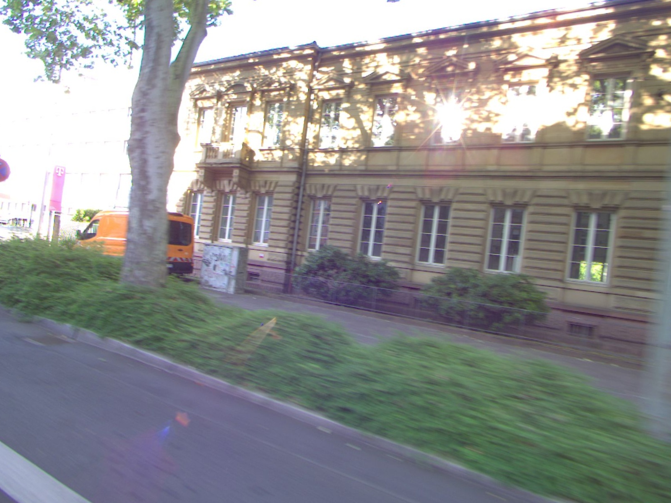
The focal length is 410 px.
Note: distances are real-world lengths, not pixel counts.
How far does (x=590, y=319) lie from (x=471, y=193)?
5.36m

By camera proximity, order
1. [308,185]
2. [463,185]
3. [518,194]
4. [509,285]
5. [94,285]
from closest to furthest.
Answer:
[94,285], [509,285], [518,194], [463,185], [308,185]

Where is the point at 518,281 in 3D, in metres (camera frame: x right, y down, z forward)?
(5.03, 0.78, 11.50)

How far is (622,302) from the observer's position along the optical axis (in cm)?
1259

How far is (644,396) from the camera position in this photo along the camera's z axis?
699 centimetres

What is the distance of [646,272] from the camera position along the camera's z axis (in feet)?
40.8

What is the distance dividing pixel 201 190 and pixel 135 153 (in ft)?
47.2

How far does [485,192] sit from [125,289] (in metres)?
12.2

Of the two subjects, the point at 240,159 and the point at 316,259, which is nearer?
the point at 316,259

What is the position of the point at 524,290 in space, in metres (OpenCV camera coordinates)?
(5.19, 1.04, 11.53)

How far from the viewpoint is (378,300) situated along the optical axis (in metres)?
16.1

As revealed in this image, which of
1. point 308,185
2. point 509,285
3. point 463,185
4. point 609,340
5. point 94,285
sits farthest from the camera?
point 308,185

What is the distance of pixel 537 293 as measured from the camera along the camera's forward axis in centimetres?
1125

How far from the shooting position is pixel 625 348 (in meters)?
12.4

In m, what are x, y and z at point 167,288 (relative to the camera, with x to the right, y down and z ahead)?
(-2.75, 0.58, 6.66)

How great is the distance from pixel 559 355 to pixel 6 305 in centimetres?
1159

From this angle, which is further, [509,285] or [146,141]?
[509,285]

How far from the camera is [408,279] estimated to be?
15.8m

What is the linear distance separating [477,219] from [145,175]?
37.2 feet

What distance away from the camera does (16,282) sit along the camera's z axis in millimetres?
7209

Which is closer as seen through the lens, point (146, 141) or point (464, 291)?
point (146, 141)

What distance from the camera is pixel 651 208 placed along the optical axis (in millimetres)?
12530

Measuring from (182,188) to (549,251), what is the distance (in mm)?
16837
